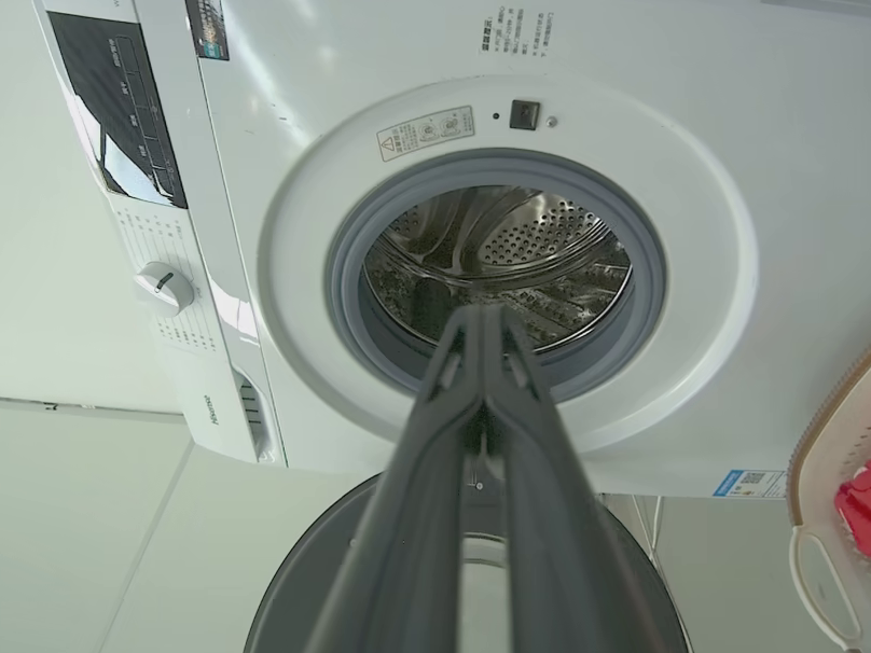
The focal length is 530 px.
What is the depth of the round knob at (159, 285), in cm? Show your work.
Real size ≈ 5.2 cm
Edges: (143, 269), (183, 308)
Apparent size = √((183 − 143)² + (308 − 269)²) = 56 px
Depth = focal length × real size / apparent size = 530 × 5.2 / 56 = 49.2 cm
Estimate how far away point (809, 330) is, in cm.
53.2
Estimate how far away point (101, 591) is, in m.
1.097
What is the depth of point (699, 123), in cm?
40.2
